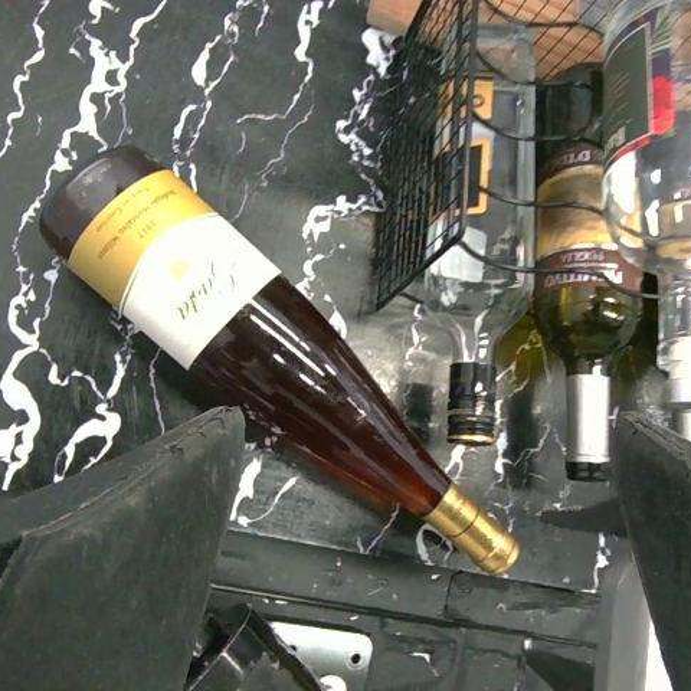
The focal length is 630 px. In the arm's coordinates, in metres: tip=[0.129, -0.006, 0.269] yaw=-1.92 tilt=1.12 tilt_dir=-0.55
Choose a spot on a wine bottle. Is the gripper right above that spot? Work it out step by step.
Wine bottle: pixel (160, 255)
Where the gripper would land: (271, 458)
Offset right in the picture ≈ -0.070 m
Offset up in the picture ≈ 0.096 m
Picture right, in the arm's axes = (cos(yaw), sin(yaw)) = (cos(-1.92), sin(-1.92)) = (-0.342, -0.940)
Picture up, in the arm's axes = (-sin(yaw), cos(yaw)) = (0.940, -0.342)
Move = offset right × picture right + offset up × picture up = -0.070 × (-0.342, -0.940) + 0.096 × (0.940, -0.342) = (0.114, 0.033) m
New position = tip + move = (0.129, -0.006) + (0.114, 0.033) = (0.243, 0.027) m
Distance to move = √(0.114² + 0.033²) = 0.119 m
Lined up (within 0.02 m)? 0.119 ≥ 0.02, so no
